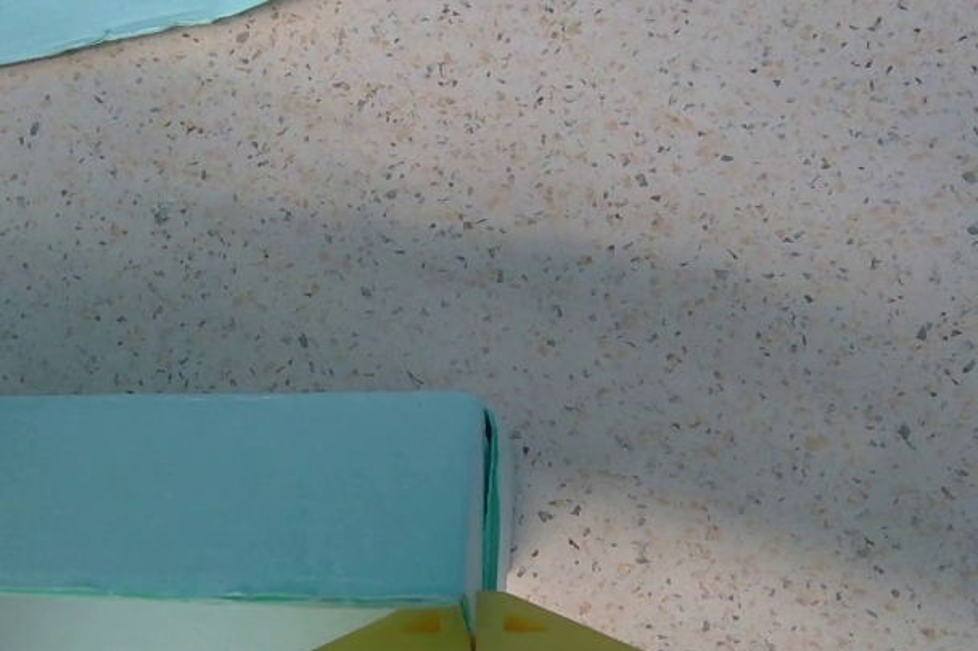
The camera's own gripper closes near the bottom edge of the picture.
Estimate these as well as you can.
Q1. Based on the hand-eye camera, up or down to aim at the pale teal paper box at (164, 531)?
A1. up

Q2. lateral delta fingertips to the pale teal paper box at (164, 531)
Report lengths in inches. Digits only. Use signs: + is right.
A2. -1.7

